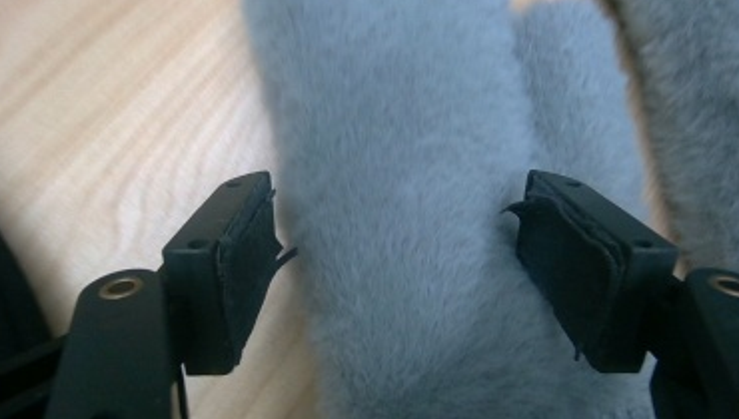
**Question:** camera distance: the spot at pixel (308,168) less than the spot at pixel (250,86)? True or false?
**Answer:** true

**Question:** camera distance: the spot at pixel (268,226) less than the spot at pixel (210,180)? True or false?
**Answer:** true

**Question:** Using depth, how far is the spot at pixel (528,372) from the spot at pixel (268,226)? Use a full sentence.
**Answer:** In the real scene, the spot at pixel (528,372) and the spot at pixel (268,226) are separated by 6.7 cm, point to point.

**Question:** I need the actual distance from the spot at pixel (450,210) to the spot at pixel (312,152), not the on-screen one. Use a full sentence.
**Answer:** In the real scene, the spot at pixel (450,210) and the spot at pixel (312,152) are separated by 3.9 cm, point to point.

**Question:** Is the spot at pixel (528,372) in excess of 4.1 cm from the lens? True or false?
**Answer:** true

